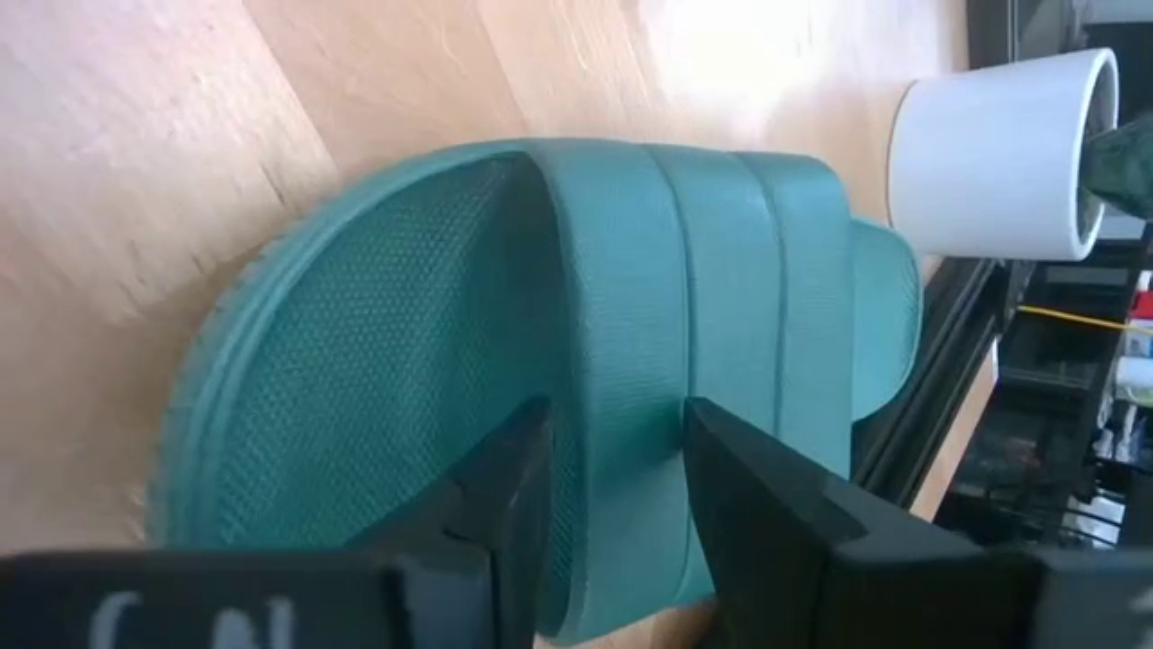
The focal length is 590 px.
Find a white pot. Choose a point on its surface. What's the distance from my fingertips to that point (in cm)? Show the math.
Where the fingertips would meet: at (635, 420), depth ≈ 10.9 cm
White pot: at (991, 123), depth ≈ 26.9 cm
Ahead = object depth - fingertip depth = 26.9 - 10.9 = 16.0 cm
Right of the fingertips ≈ 18.2 cm
Down from the fingertips ≈ -11.0 cm
Distance = √(ahead² + right² + down²) = √(16.0² + 18.2² + (-11.0)²) = 26.6 cm
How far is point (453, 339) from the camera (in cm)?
11.2
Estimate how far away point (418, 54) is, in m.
0.127
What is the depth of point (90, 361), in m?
0.095
